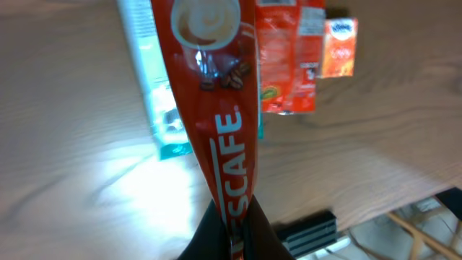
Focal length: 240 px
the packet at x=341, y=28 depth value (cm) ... 29.3
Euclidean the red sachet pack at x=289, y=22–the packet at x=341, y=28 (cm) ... 7.7
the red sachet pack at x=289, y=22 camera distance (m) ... 0.266
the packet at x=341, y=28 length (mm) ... 71
